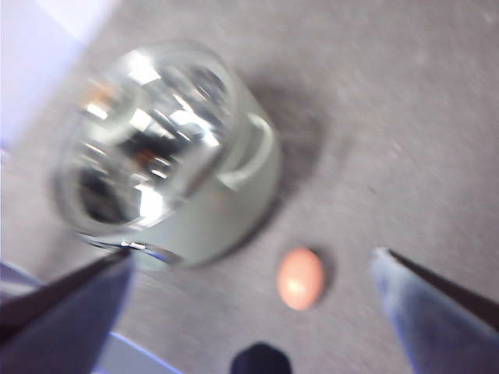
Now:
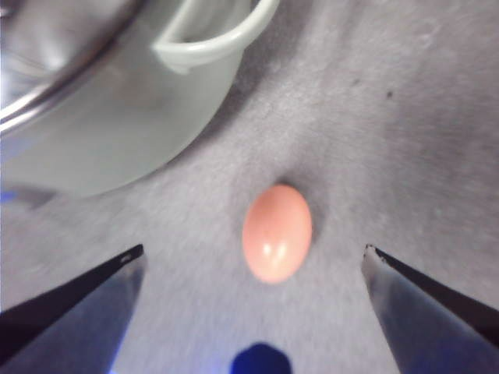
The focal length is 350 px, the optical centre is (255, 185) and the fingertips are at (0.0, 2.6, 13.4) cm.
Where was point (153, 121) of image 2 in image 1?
[225, 214]
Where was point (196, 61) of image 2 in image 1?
[241, 183]
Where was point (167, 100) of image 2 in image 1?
[232, 206]
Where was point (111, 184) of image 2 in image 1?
[206, 253]
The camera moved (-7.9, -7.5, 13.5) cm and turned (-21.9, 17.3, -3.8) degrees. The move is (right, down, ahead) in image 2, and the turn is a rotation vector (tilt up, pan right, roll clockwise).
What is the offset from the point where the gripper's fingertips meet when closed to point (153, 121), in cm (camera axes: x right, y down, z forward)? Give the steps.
In image 1: (225, 214)
Lens distortion: small
Corrected for the turn = (225, 214) rotated by (21.9, -17.3, 3.8) degrees = (109, 66)
Parallax in y = 66 - 121 = -55 px
Pixels from centre = 66 - 185 = -119 px
Depth = (focal length × move down - pixels from centre × move ahead) / parallax = (350 × (-7.5) - (-119) × 13.5) / (-55) = (-2625 - (-1606.5)) / (-55) = -1018.5 / (-55) = 18.5 cm
Right of the camera = (x - centre x) × depth / focal length = (153 - 255) × 18.5 / 350 = -5.4 cm
Down from the camera = (y - centre y) × depth / focal length = (121 - 185) × 18.5 / 350 = -3.4 cm
From the fingertips = (right, down, depth) - fingertips = (-5.4, -3.4, 18.5) - (0.0, 2.6, 13.4) = (-5.4, -6.0, 5.1) cm
Between the fingers? no
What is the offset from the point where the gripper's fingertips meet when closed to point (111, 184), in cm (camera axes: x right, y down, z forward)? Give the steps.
In image 1: (206, 253)
Lens distortion: small
Corrected for the turn = (206, 253) rotated by (21.9, -17.3, 3.8) degrees = (88, 109)
Parallax in y = 109 - 184 = -75 px
Pixels from centre = 109 - 185 = -76 px
Depth = (focal length × move down - pixels from centre × move ahead) / parallax = (350 × (-7.5) - (-76) × 13.5) / (-75) = (-2625 - (-1026)) / (-75) = -1599 / (-75) = 21.3 cm
Right of the camera = (x - centre x) × depth / focal length = (111 - 255) × 21.3 / 350 = -8.8 cm
Down from the camera = (y - centre y) × depth / focal length = (184 - 185) × 21.3 / 350 = -0.1 cm
From the fingertips = (right, down, depth) - fingertips = (-8.8, -0.1, 21.3) - (0.0, 2.6, 13.4) = (-8.8, -2.7, 7.9) cm
Between the fingers? no
